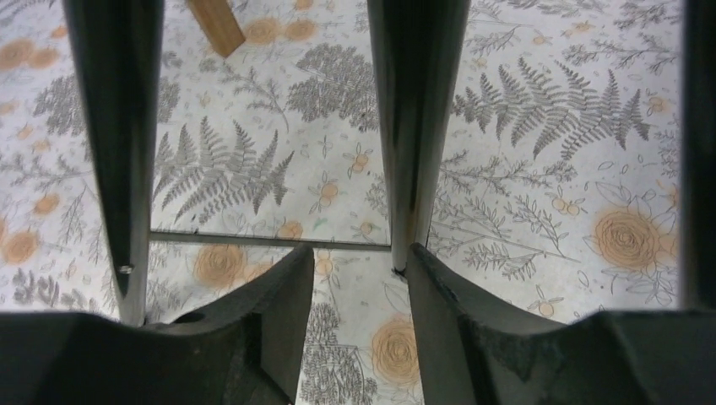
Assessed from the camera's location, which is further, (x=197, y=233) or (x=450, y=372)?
(x=197, y=233)

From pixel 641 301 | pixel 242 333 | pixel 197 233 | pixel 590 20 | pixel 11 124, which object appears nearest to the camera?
pixel 242 333

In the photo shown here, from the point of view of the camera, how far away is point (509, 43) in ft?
1.07

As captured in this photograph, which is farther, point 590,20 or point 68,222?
point 590,20

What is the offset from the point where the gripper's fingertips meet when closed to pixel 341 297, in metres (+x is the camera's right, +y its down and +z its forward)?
(-0.013, 0.044, 0.104)

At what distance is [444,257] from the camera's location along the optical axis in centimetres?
25.6

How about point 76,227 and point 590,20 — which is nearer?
point 76,227

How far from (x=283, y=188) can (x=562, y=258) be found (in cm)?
21.0

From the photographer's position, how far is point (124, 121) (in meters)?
0.07

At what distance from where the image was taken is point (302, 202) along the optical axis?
28.5 centimetres

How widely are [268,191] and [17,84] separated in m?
0.32

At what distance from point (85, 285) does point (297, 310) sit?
252mm

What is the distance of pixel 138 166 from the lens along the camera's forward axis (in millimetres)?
86

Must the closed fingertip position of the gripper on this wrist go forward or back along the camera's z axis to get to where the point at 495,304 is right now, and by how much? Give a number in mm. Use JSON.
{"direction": "back", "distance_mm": 65}

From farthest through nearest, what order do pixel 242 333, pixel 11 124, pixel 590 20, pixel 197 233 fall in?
pixel 11 124 → pixel 590 20 → pixel 197 233 → pixel 242 333

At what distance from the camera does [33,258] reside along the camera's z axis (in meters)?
0.29

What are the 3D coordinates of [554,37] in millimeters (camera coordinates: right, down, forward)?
(173, -152, 325)

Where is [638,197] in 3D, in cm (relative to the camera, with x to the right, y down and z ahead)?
(19.8, -0.6, 25.8)

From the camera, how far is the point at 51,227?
0.989ft

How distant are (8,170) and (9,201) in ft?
0.12

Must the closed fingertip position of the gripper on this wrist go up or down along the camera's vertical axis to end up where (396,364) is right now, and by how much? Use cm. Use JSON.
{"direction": "down", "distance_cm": 8.3}

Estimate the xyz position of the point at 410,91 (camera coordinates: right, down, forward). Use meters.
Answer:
(0.011, -0.025, 0.078)

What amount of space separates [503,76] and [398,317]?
0.22 m

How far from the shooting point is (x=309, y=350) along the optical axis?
0.792 ft

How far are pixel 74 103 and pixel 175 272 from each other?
8.81 inches

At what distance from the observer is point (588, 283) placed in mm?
239

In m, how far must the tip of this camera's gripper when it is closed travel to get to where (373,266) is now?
0.11
